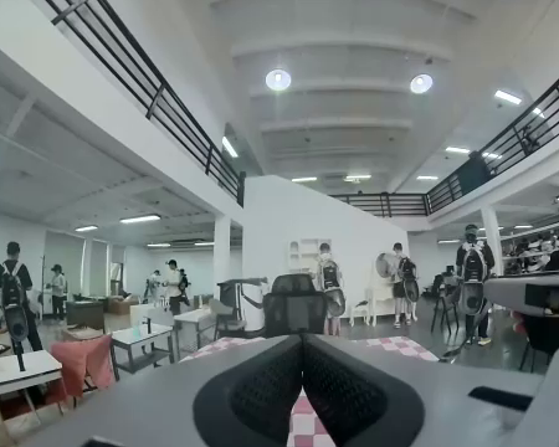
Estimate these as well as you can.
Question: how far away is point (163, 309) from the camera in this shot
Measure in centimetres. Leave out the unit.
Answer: 489

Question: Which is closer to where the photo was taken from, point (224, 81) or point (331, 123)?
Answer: point (224, 81)

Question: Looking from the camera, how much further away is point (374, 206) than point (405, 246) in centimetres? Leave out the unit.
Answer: 213

